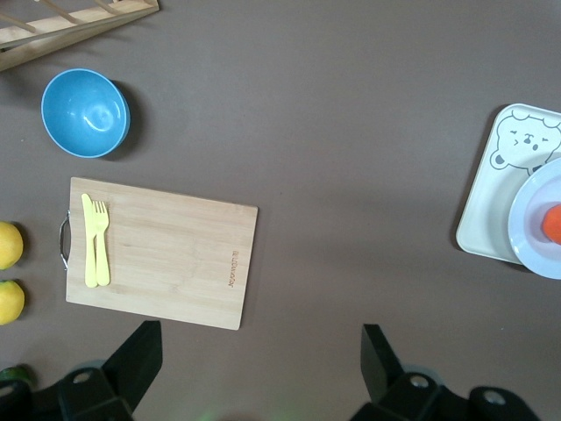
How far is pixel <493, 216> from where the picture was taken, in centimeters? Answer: 60.4
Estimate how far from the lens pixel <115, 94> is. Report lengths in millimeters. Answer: 543
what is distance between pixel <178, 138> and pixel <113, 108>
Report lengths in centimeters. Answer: 11.3
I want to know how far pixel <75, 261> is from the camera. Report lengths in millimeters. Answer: 620
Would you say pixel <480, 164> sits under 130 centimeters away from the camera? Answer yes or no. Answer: yes
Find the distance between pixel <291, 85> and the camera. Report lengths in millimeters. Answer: 568
